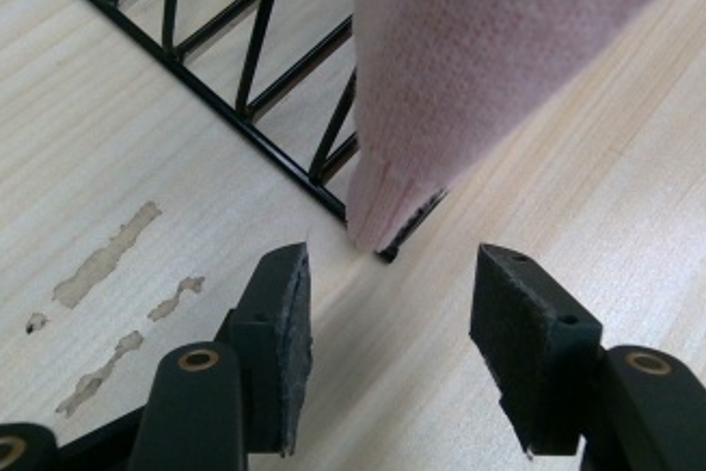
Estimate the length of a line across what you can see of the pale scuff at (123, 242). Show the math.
Physical size ≈ 3.8 cm
Endpoints: (60, 301), (158, 210)
Size in pixels = sqrt((158 - 60)^2 + (301 - 210)^2) = 134 px
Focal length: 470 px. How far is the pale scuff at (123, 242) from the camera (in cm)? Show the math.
Depth = focal length * physical size / size in pixels = 470 * 3.8 / 134 = 13.3 cm
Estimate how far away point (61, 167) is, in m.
0.145
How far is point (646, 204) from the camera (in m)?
0.158
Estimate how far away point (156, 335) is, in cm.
13.5
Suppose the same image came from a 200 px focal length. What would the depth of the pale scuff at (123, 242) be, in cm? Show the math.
Depth = focal length * physical size / size in pixels = 200 * 3.8 / 134 = 5.7 cm
